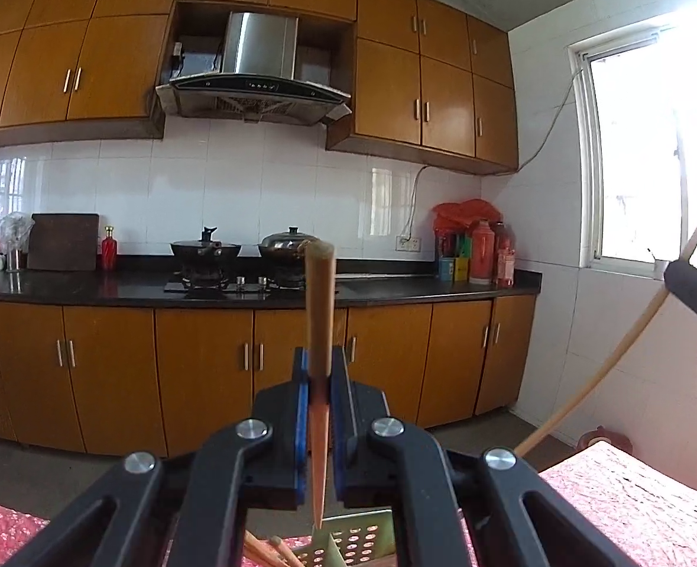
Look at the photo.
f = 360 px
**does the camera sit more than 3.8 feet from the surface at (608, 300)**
Yes

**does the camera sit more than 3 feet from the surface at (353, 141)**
Yes

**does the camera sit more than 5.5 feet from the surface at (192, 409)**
No

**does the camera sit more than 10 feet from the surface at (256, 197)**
No

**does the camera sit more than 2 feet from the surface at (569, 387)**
Yes

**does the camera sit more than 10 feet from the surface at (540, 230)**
No

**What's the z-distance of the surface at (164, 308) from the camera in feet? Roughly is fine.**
About 4 feet

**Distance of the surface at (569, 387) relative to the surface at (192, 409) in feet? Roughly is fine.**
About 6 feet

